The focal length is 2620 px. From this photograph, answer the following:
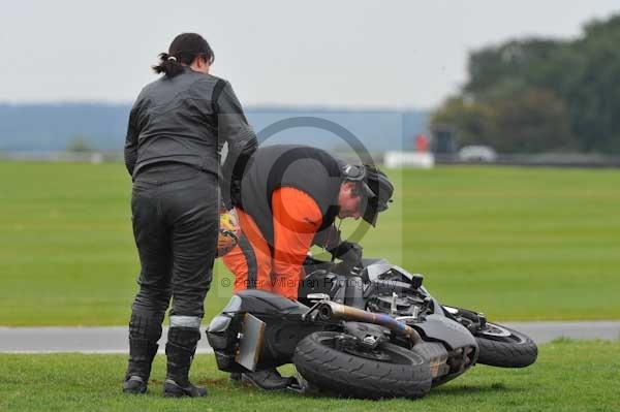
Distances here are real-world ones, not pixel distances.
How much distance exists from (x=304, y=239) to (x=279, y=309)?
0.79m

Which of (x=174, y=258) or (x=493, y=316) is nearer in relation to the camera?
(x=174, y=258)

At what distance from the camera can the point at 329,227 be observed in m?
19.4

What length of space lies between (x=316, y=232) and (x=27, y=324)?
13459 mm

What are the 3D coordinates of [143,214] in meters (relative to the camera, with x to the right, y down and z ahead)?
(-1.08, 0.05, 16.91)

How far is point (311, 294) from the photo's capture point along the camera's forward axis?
18.1 m

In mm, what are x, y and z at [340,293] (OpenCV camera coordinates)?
(218, 628, 18719)

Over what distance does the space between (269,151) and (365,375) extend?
265cm

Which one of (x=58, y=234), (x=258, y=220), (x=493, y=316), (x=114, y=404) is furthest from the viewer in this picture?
(x=58, y=234)

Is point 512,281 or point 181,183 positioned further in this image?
point 512,281

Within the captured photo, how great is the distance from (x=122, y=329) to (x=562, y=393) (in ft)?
43.9

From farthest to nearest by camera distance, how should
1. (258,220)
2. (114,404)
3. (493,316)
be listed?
(493,316), (258,220), (114,404)

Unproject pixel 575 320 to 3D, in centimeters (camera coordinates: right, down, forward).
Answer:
(341, 148, 3366)

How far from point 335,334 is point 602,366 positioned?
4.31 meters

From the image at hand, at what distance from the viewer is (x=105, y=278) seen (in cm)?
4637

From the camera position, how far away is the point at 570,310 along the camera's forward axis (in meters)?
36.4

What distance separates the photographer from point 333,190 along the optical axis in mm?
18187

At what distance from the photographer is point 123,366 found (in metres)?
21.5

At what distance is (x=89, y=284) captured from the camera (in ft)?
145

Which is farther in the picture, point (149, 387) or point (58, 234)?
point (58, 234)

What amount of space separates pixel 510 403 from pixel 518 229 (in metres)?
54.1

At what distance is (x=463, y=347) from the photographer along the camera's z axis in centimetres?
1787

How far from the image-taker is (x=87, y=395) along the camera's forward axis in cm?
1673
